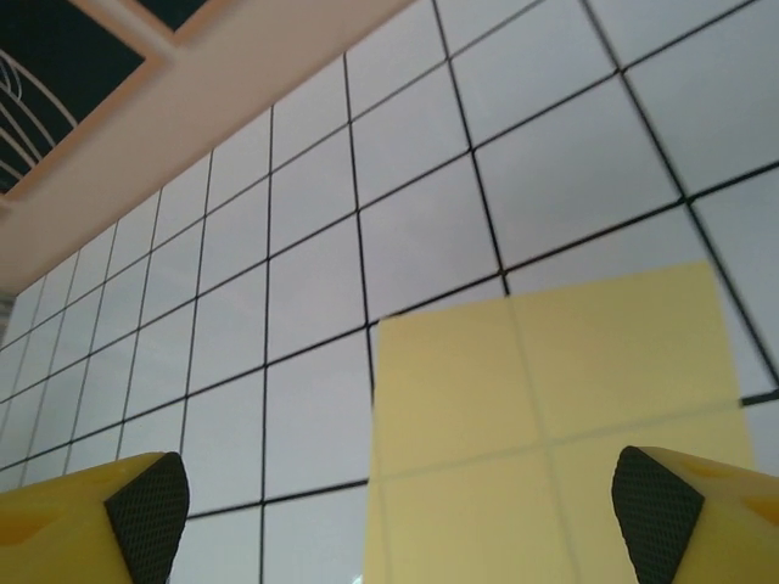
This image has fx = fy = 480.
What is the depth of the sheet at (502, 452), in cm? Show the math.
True size ≈ 19.0 cm
Edges: (370, 478), (740, 408)
Apparent size = √((740 - 370)² + (478 - 408)²) = 377 px
Depth = focal length × true size / apparent size = 480 × 19.0 / 377 = 24.2 cm
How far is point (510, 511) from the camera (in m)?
0.23
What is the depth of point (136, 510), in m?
0.08
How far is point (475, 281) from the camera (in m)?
0.29
